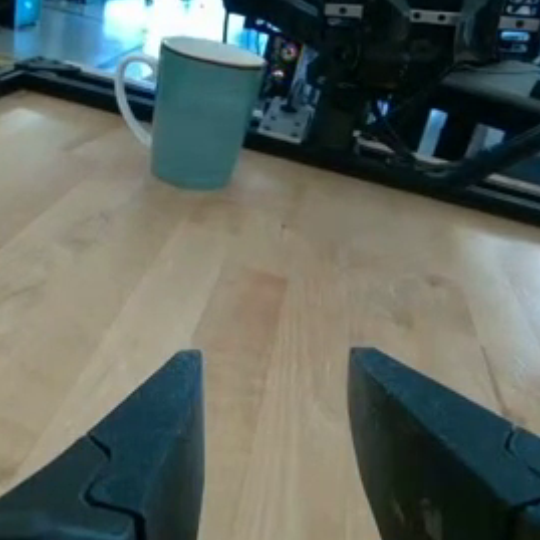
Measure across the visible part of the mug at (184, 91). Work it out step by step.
Physical size ≈ 12.7 cm
Edge pixels: (159, 176), (200, 38)
Apparent size = sqrt((200 - 159)^2 + (176 - 38)^2) = 144 px
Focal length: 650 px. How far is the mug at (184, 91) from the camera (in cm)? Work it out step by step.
Distance from the camera = focal length * physical size / apparent size = 650 * 12.7 / 144 = 57.3 cm
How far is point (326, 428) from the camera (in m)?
0.34
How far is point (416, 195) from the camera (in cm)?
71.0
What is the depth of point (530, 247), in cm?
64.3
